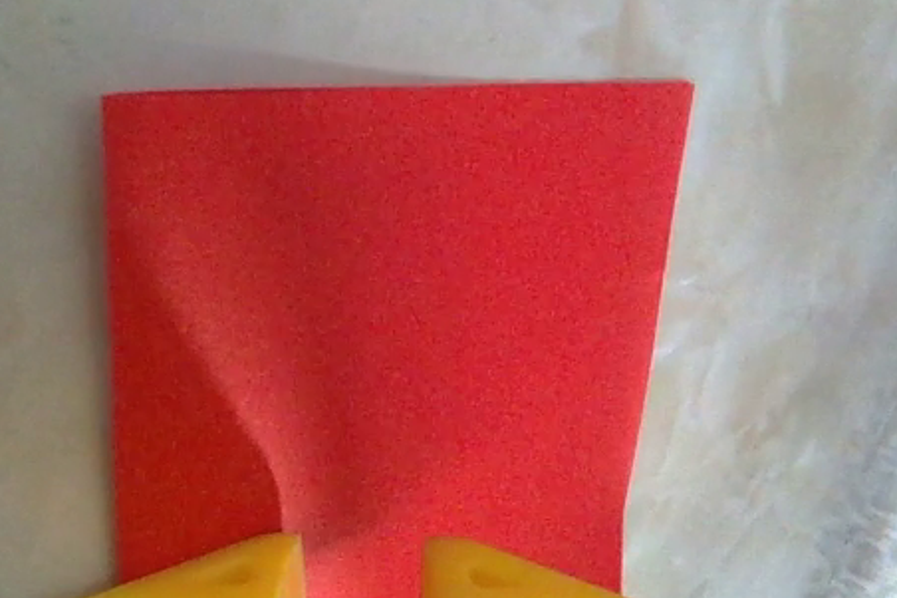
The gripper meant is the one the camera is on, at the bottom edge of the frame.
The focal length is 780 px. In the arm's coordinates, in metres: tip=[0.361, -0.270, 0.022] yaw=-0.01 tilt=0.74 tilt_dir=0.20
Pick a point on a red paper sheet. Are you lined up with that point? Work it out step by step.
Red paper sheet: pixel (384, 297)
Where the gripper would land if it went straight down: (331, 550)
Offset right in the image ≈ 0.007 m
Offset up in the image ≈ 0.033 m
Image right, in the arm's axes = (cos(yaw), sin(yaw)) = (cos(-0.01), sin(-0.01)) = (1.000, -0.010)
Image up, in the arm's axes = (-sin(yaw), cos(yaw)) = (0.010, 1.000)
Move = offset right * image right + offset up * image up = 0.007 * (1.000, -0.010) + 0.033 * (0.010, 1.000) = (0.007, 0.033) m
Target = tip + move = (0.361, -0.270) + (0.007, 0.033) = (0.368, -0.237) m
Length of the move = sqrt(0.007^2 + 0.033^2) = 0.034 m
Lined up (within 0.02 m)? 0.034 >= 0.02, so no
